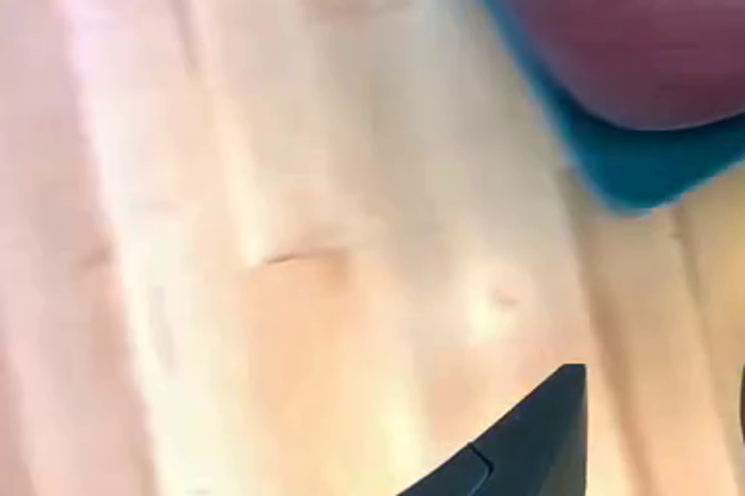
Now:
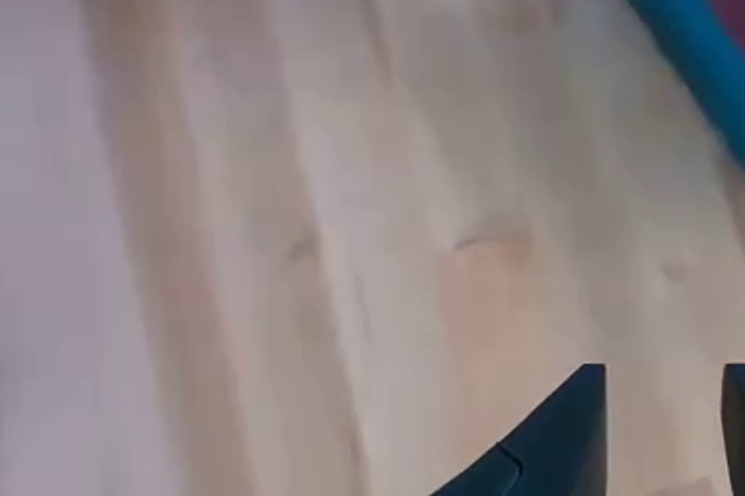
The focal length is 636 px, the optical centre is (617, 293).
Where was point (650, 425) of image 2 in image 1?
hidden
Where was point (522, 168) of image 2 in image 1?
[344, 177]
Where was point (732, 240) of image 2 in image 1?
[572, 266]
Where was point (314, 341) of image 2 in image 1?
[109, 361]
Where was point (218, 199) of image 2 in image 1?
[0, 200]
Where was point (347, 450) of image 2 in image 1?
[143, 476]
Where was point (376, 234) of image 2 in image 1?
[179, 246]
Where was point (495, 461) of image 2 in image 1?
on the gripper
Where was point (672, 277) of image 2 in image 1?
[502, 305]
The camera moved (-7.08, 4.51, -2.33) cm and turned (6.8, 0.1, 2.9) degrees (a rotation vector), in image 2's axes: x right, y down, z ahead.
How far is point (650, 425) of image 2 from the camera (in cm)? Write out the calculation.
In image 1: hidden, so can't triangulate
Depth by eye ~ 26.9 cm
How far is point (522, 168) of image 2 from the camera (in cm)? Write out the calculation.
In image 1: (344, 177)
Lens distortion: small
Without the rotation = (344, 177) rotated by (-6.8, -0.1, -2.9) degrees = (343, 267)
Parallax in x = 343 - 522 = -179 px
Pixels from centre = 343 - 617 = -274 px
Depth = (focal length * move right - pixels from centre * move ahead) / parallax = (636 * (-7.08) - (-274) * (-2.33)) / (-179) = (-4502.88 - 638.42) / (-179) = -5141.3 / (-179) = 28.7 cm
